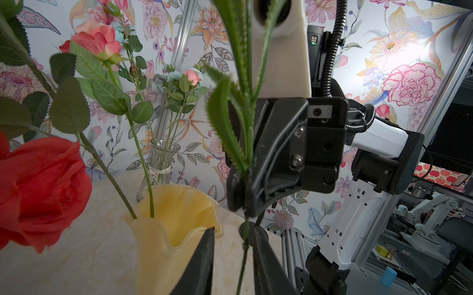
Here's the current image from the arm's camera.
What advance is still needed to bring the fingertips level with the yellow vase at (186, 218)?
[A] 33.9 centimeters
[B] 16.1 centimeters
[B]
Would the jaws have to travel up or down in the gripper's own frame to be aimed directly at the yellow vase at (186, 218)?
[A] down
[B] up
[A]
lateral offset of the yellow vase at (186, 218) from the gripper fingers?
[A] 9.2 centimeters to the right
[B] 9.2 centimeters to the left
[B]
